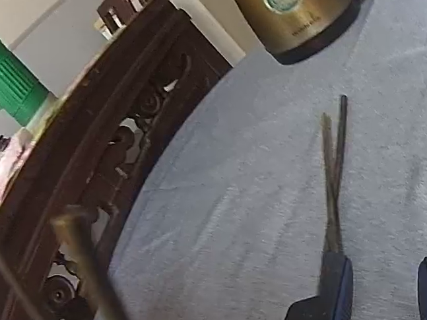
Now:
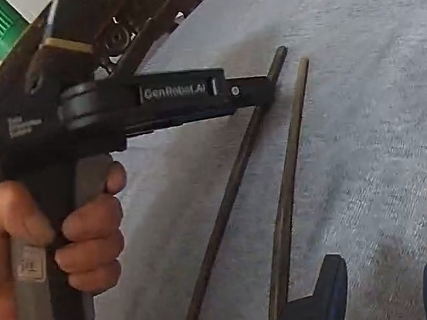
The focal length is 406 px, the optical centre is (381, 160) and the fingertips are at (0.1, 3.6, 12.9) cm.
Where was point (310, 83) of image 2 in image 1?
[371, 119]
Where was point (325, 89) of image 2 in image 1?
[385, 122]
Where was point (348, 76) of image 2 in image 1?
[403, 110]
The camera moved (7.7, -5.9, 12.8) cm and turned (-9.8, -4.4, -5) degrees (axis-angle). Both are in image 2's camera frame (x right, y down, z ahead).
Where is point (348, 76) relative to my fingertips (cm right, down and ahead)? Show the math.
Same point in image 1: (403, 110)
Lens distortion: small
With the camera's turn undone = (403, 110) rotated by (9.8, 4.4, 5) degrees = (443, 40)
Parallax in x = 443 - 348 = 95 px
Pixels from centre = 443 - 381 = 62 px
Depth = (focal length · move right - pixels from centre · move ahead) / parallax = (406 · 7.7 - 62 · 12.8) / 95 = (3126.2 - 793.6) / 95 = 2332.6 / 95 = 24.6 cm
Right of the camera = (x - centre x) · depth / focal length = (348 - 381) · 24.6 / 406 = -2.0 cm
Down from the camera = (y - centre y) · depth / focal length = (76 - 160) · 24.6 / 406 = -5.1 cm
From the fingertips = (right, down, depth) - fingertips = (-2.0, -5.1, 24.6) - (0.1, 3.6, 12.9) = (-2.1, -8.7, 11.7) cm
Between the fingers? no
